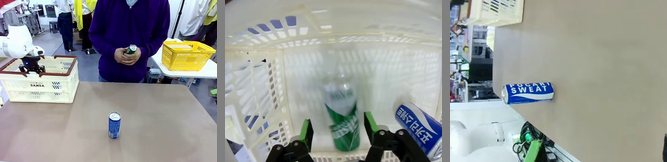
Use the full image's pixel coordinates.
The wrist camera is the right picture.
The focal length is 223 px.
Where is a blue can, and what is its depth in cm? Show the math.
Position in the image: (528, 93)
Endpoints: (501, 94), (553, 92)
Span in pixels = √((553 - 501)² + (94 - 92)²) = 52 px
Actual span ≈ 12.6 cm
Distance = focal length × actual span / span in pixels = 223 × 12.6 / 52 = 54.0 cm
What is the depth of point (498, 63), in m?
1.050
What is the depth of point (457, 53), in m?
2.908
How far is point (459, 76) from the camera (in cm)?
238.0
